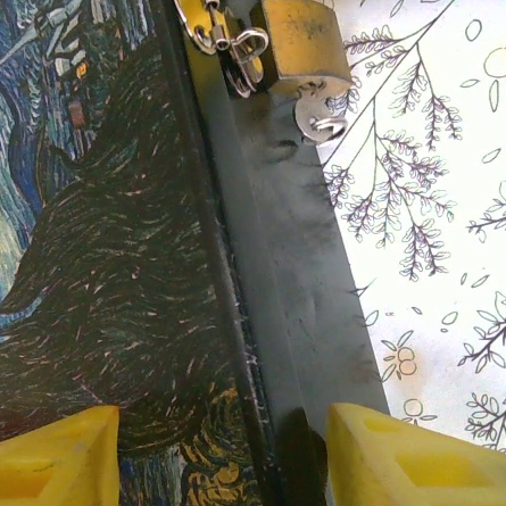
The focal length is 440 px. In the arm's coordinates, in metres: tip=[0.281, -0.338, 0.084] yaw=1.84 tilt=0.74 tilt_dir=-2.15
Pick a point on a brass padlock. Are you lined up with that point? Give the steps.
Brass padlock: pixel (306, 46)
Spot straight below the gripper: (227, 430)
Error right in the image ≈ 0.015 m
Error up in the image ≈ 0.088 m
Image right, in the arm's axes = (cos(yaw), sin(yaw)) = (cos(1.84), sin(1.84)) = (-0.266, 0.964)
Image up, in the arm's axes = (-sin(yaw), cos(yaw)) = (-0.964, -0.266)
Move = error right × image right + error up × image up = 0.015 × (-0.266, 0.964) + 0.088 × (-0.964, -0.266) = (-0.089, -0.009) m
New position = tip + move = (0.281, -0.338) + (-0.089, -0.009) = (0.192, -0.347) m
Length of the move = √((-0.089)² + (-0.009)²) = 0.089 m
Lined up (within 0.02 m)? 0.089 ≥ 0.02, so no
